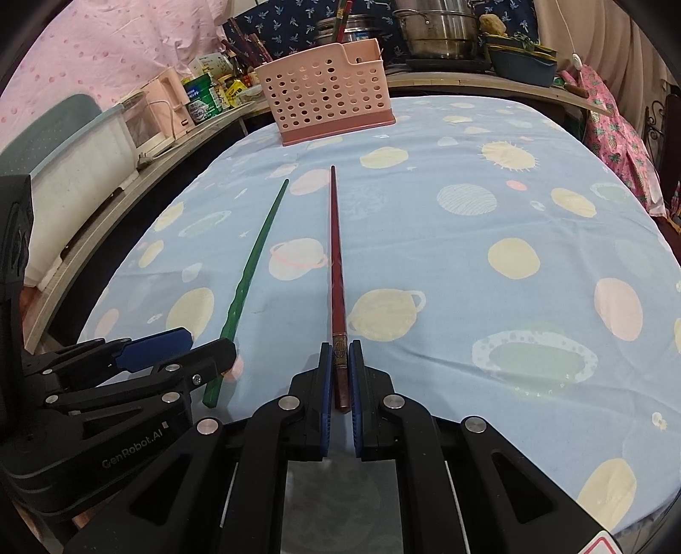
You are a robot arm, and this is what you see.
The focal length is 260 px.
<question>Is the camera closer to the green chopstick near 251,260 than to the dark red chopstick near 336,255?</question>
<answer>No</answer>
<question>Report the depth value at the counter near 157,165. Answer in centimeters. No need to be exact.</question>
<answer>39 cm</answer>
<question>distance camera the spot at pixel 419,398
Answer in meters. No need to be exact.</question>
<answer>0.11 m</answer>
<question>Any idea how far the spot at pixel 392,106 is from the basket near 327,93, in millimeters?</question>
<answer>176 mm</answer>
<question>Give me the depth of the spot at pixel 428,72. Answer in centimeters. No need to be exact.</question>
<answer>58 cm</answer>
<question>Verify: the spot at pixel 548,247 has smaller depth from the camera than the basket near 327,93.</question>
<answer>Yes</answer>
